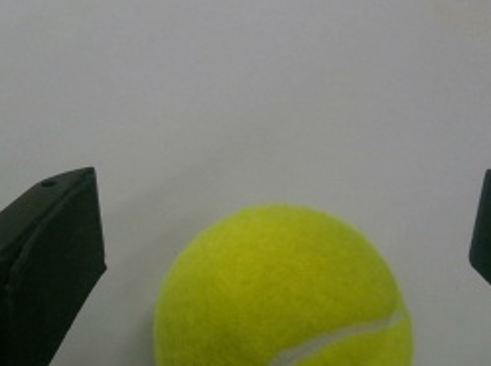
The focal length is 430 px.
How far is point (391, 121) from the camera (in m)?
0.20
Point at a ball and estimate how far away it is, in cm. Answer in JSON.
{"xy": [284, 315], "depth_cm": 8.7}
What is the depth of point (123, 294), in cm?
13.9
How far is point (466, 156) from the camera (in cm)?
20.7
